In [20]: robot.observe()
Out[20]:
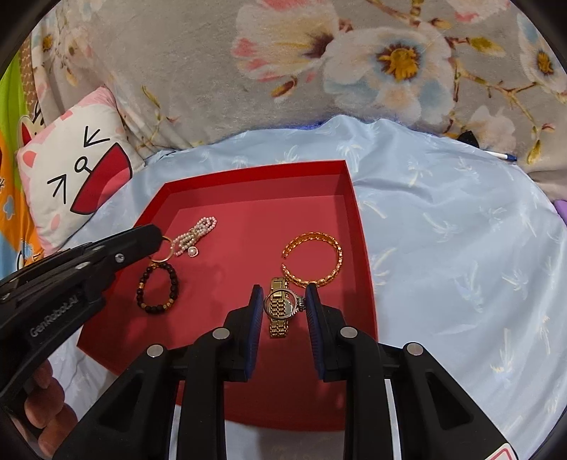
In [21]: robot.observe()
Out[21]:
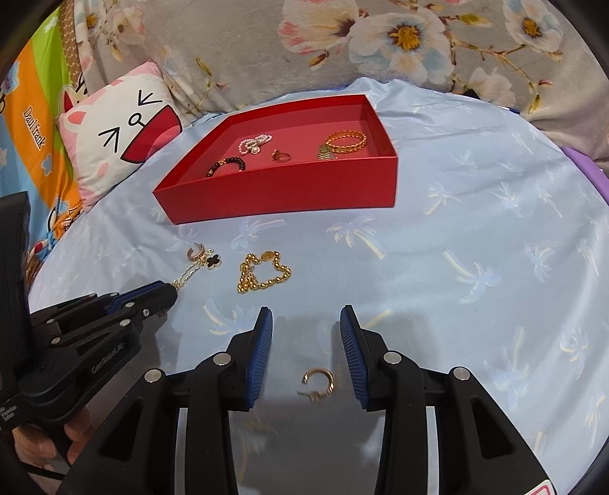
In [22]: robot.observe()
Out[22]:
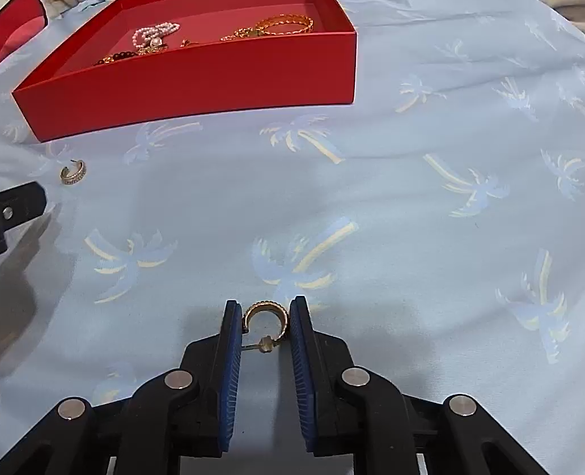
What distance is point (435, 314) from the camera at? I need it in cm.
12.5 centimeters from the camera.

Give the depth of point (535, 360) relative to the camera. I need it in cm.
I'd estimate 10.8 centimeters.

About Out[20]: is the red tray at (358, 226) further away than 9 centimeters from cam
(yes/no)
Yes.

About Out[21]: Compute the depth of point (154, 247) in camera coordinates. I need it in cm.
22.4 centimeters, roughly.

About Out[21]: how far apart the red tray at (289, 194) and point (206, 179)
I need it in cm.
It's about 7.8 centimeters.

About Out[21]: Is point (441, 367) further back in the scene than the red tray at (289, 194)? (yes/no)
No.

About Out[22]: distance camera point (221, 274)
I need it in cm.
Roughly 14.1 centimeters.

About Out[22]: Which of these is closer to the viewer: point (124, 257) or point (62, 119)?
It's point (124, 257).

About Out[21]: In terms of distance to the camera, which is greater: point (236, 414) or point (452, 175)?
My answer is point (452, 175).

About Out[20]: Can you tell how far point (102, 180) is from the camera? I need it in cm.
It's about 35.4 centimeters away.

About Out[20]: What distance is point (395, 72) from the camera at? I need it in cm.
Roughly 23.0 centimeters from the viewpoint.

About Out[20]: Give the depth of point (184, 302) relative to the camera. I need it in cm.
Estimated at 19.2 centimeters.

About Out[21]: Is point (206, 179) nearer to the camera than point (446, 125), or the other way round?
Point (206, 179) sits closer.

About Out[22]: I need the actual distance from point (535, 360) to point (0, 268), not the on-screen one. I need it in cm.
About 26.2 centimeters, straight-line.

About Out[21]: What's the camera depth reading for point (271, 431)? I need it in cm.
The camera is 10.0 centimeters from point (271, 431).

